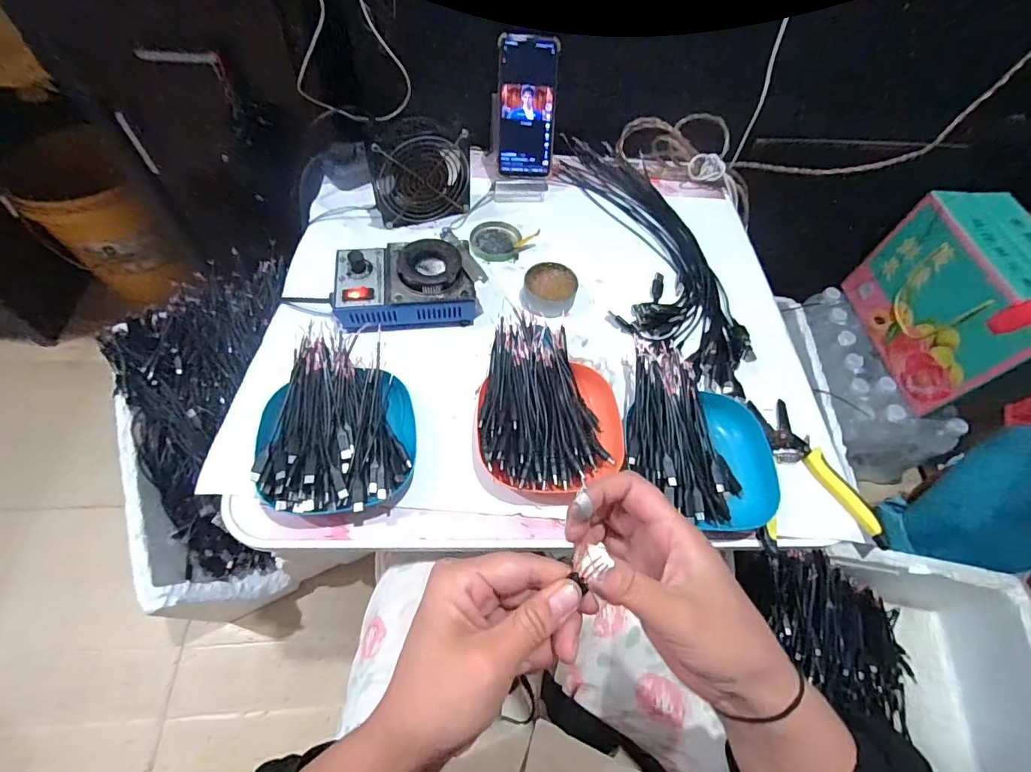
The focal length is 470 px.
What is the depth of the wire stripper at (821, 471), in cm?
47.1
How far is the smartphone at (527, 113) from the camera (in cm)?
63.6
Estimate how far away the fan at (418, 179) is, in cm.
58.9
